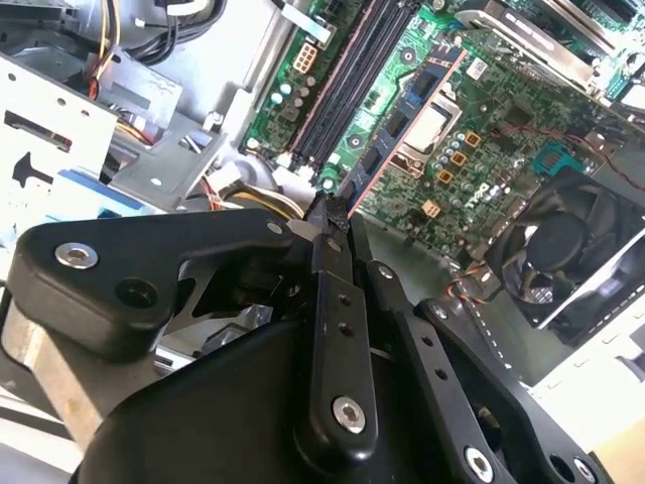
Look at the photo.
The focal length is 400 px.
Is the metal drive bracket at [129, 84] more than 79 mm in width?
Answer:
No.
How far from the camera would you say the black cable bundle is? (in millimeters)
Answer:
290 mm.
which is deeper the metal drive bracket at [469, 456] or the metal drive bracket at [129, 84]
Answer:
The metal drive bracket at [129, 84].
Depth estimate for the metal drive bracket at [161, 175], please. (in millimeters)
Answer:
228 mm.
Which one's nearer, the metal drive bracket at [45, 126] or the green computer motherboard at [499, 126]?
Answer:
The metal drive bracket.
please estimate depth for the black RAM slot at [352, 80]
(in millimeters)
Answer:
302 mm.
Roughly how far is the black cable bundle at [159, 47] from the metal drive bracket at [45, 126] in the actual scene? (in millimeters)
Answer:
143 mm.
